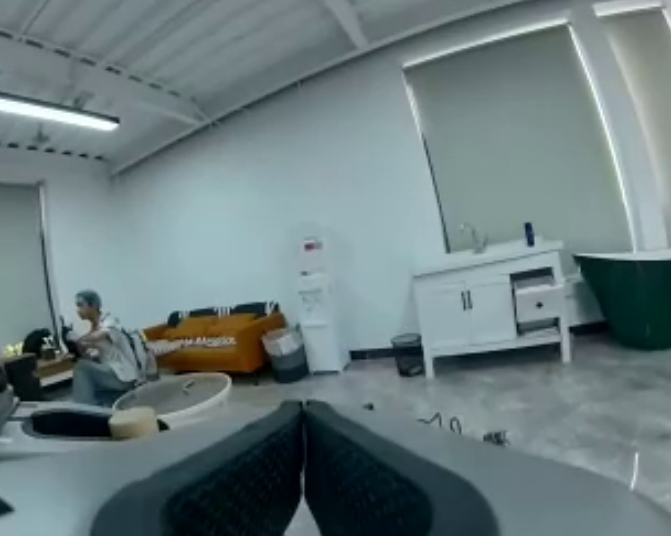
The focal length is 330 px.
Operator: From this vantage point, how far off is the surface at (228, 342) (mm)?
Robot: Approximately 2852 millimeters.
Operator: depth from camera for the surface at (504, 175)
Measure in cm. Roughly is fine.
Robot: It's 258 centimeters away.
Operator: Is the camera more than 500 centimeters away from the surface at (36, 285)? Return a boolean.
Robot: false
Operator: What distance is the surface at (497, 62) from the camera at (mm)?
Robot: Approximately 2455 millimeters.
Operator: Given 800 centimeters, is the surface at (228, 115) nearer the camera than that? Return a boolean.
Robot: true
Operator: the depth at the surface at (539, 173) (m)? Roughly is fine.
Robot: Somewhere near 2.48 meters.
